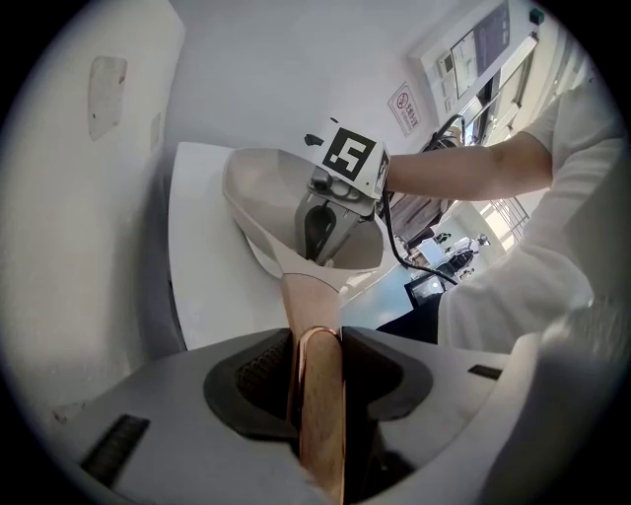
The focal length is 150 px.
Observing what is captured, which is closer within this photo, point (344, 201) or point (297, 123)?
point (344, 201)

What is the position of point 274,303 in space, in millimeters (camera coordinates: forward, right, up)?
(175, -54, -63)

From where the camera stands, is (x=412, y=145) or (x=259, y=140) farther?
(x=412, y=145)

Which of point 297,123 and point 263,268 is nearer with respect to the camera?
point 263,268

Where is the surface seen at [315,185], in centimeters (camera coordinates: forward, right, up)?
(19.4, -0.3, 9.2)

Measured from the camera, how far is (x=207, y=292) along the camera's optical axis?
13.3 centimetres

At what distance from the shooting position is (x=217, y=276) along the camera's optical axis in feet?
0.488

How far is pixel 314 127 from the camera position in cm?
37.1

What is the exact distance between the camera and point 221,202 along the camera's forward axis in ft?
0.663

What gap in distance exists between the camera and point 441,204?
788 mm

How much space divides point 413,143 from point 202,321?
3.241 ft

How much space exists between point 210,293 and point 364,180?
0.694 feet

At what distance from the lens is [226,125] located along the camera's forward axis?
0.836 feet

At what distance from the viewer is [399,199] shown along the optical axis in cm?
94.4

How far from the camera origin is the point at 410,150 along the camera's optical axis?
0.618 metres

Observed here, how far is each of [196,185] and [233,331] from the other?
223 millimetres

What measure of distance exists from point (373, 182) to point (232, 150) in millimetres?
339

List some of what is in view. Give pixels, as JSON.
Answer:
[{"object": "pan", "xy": [266, 187]}]
